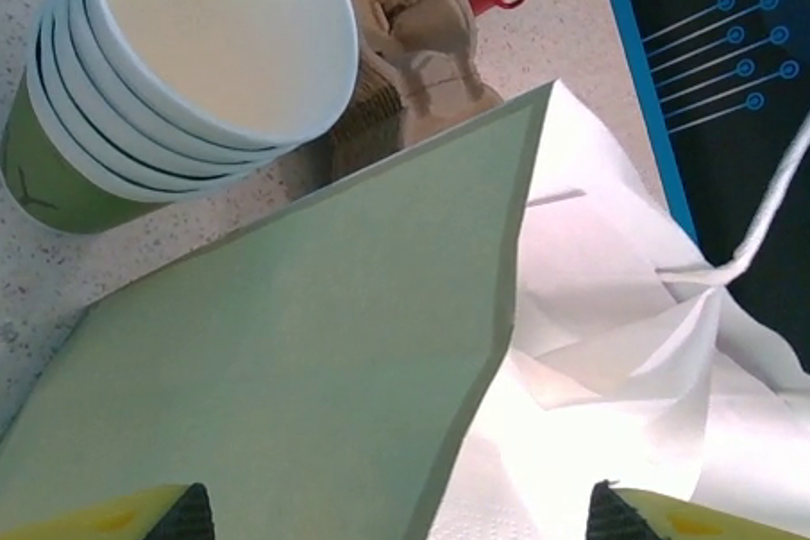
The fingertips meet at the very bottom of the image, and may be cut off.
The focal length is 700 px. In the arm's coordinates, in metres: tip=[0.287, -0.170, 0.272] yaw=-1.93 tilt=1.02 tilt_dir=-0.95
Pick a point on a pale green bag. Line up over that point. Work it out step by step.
Pale green bag: pixel (283, 428)
Spot straight below the gripper: (379, 520)
Gap right in the image ≈ 0.006 m, ignoring height (the point only appears left of the landing spot because of the viewpoint)
Gap up in the image ≈ 0.015 m
Image right, in the arm's axes = (cos(yaw), sin(yaw)) = (cos(-1.93), sin(-1.93)) = (-0.352, -0.936)
Image up, in the arm's axes = (-sin(yaw), cos(yaw)) = (0.936, -0.352)
Move = gap right × image right + gap up × image up = 0.006 × (-0.352, -0.936) + 0.015 × (0.936, -0.352) = (0.012, -0.011) m
Goal = tip + move = (0.287, -0.170) + (0.012, -0.011) = (0.299, -0.181) m
Length of the move = √(0.012² + (-0.011)²) = 0.016 m
Lined up before the move (within 0.02 m)? 0.016 < 0.02, so yes
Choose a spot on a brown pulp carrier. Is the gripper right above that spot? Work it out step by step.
Brown pulp carrier: pixel (399, 16)
Spot straight below the gripper: (379, 520)
Gap right in the image ≈ 0.165 m
Gap up in the image ≈ 0.274 m
Image right, in the arm's axes = (cos(yaw), sin(yaw)) = (cos(-1.93), sin(-1.93)) = (-0.352, -0.936)
Image up, in the arm's axes = (-sin(yaw), cos(yaw)) = (0.936, -0.352)
Move = gap right × image right + gap up × image up = 0.165 × (-0.352, -0.936) + 0.274 × (0.936, -0.352) = (0.198, -0.251) m
Goal = tip + move = (0.287, -0.170) + (0.198, -0.251) = (0.485, -0.421) m
Length of the move = √(0.198² + (-0.251)²) = 0.320 m
Lined up (within 0.02 m)? 0.320 ≥ 0.02, so no
